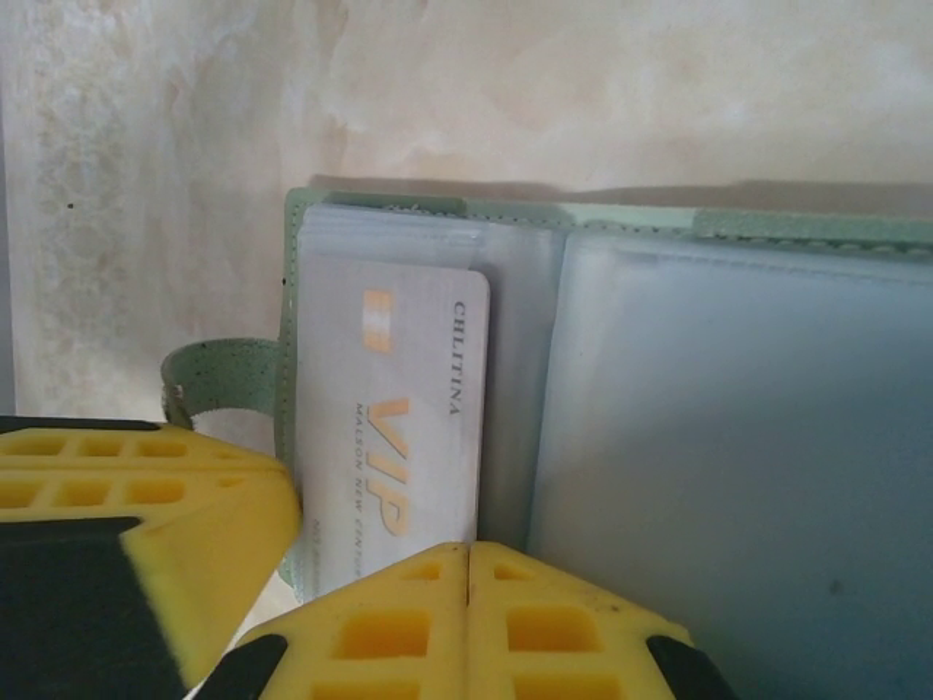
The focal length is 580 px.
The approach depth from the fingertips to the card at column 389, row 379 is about 1 inch.
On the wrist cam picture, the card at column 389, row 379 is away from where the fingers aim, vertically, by 1 inch up.
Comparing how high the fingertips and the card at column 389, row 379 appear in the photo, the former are lower.
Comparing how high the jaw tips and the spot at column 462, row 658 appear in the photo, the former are higher.
